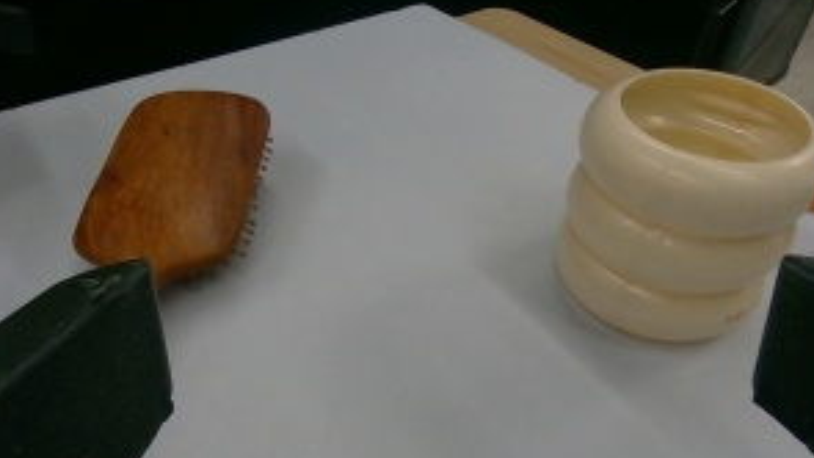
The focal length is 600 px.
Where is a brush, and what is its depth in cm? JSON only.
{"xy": [172, 191], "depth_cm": 29.7}
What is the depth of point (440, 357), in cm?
28.3
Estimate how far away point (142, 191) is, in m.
0.296
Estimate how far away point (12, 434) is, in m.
0.059
